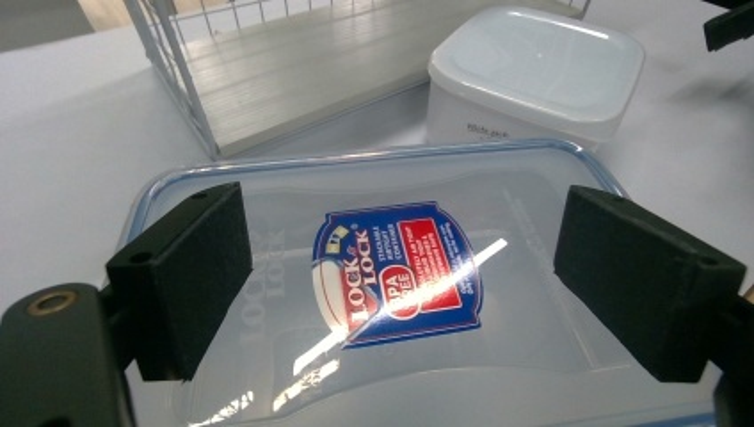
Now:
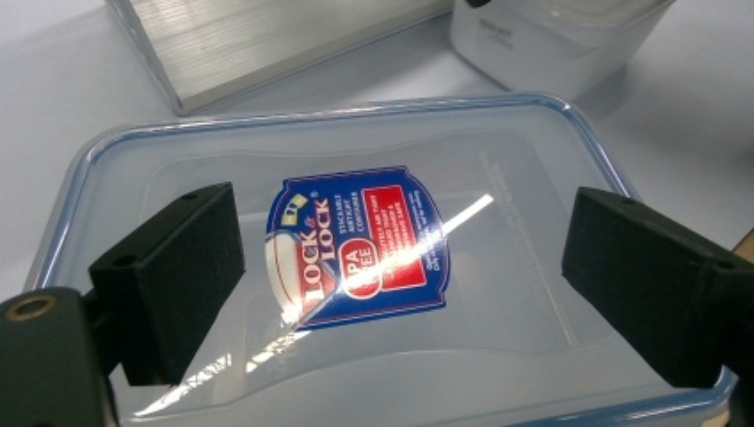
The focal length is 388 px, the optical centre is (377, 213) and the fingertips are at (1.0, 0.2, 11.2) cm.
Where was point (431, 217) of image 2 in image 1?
[462, 247]
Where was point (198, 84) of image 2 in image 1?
[235, 133]
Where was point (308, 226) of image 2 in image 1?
[350, 254]
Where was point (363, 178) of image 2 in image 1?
[398, 212]
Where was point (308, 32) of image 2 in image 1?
[332, 88]
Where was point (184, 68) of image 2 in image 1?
[222, 119]
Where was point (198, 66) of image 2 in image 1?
[235, 117]
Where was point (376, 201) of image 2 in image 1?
[411, 232]
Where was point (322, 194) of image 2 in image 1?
[362, 226]
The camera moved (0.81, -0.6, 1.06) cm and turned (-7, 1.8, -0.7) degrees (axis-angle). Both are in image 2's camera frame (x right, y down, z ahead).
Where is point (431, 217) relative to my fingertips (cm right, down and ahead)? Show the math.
Match in image 1: (462, 247)
Lens distortion: small
Corrected for the turn = (462, 247) rotated by (7, -1.8, 0.7) degrees = (449, 200)
Shift in x = 449 - 431 = 18 px
Pixels from centre = 449 - 377 = 72 px
Depth = (focal length * move right - pixels from centre * move ahead) / shift = (388 * 0.81 - 72 * 1.06) / 18 = (314.28 - 76.32) / 18 = 237.96 / 18 = 13.2 cm
Right of the camera = (x - centre x) * depth / focal length = (431 - 377) * 13.2 / 388 = 1.8 cm
Down from the camera = (y - centre y) * depth / focal length = (217 - 213) * 13.2 / 388 = 0.1 cm
From the fingertips = (right, down, depth) - fingertips = (1.8, 0.1, 13.2) - (1.0, 0.2, 11.2) = (0.8, -0.1, 2.0) cm
Between the fingers? no
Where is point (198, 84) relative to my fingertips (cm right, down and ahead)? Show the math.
Match in image 1: (235, 133)
Lens distortion: small, but the point shifts too little to triangulate reliably
Depth ~ 23.5 cm
Right of the camera = (x - centre x) * depth / focal length = (198 - 377) * 23.5 / 388 = -10.8 cm
Down from the camera = (y - centre y) * depth / focal length = (84 - 213) * 23.5 / 388 = -7.8 cm
From the fingertips = (right, down, depth) - fingertips = (-10.8, -7.8, 23.5) - (1.0, 0.2, 11.2) = (-11.8, -8.0, 12.3) cm
Between the fingers? no
